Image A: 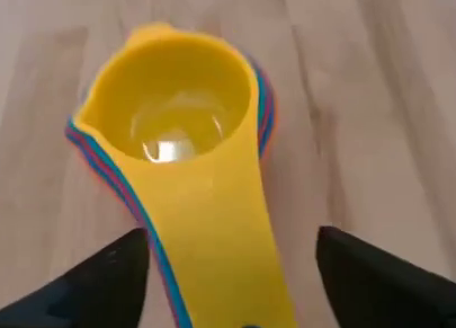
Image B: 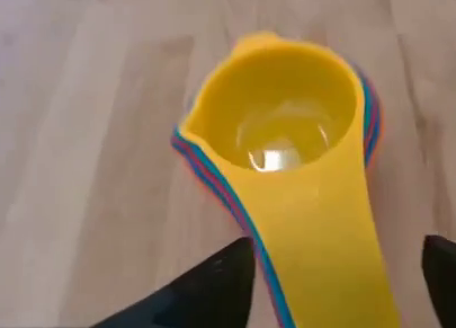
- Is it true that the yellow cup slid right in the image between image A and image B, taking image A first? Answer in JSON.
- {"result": "yes"}
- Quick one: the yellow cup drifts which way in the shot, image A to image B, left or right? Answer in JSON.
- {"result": "right"}
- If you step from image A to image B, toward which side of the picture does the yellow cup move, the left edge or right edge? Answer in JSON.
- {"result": "right edge"}
